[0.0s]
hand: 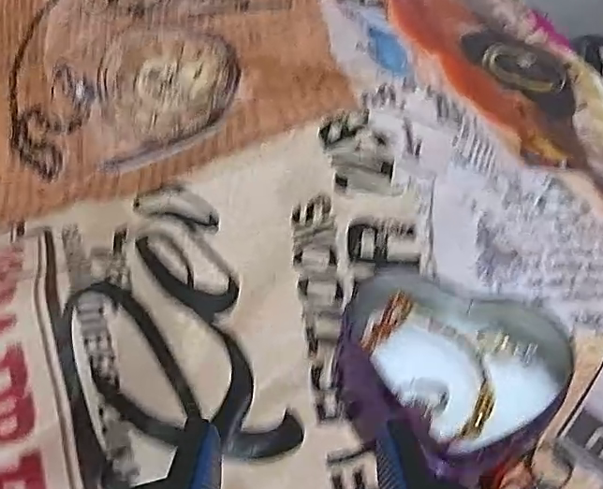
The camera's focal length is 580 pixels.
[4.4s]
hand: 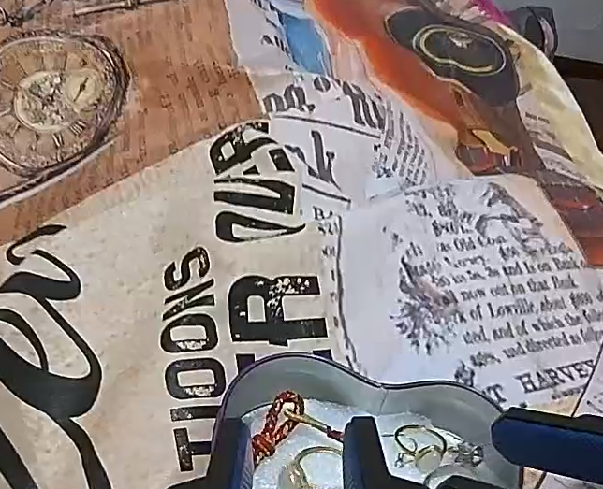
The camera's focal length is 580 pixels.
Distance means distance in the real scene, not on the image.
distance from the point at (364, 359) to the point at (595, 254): 16.1 cm.
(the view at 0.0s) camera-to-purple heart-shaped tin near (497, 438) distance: 18.5 cm.
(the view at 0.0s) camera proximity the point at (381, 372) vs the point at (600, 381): The point at (381, 372).
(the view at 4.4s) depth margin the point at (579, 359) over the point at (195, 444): 5.3 cm.
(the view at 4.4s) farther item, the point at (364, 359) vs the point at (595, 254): The point at (595, 254).
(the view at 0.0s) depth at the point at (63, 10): 46.8 cm.
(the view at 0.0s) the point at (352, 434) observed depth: 22.1 cm.
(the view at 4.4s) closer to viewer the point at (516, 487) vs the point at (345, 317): The point at (516, 487).
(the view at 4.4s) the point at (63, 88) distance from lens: 42.7 cm.
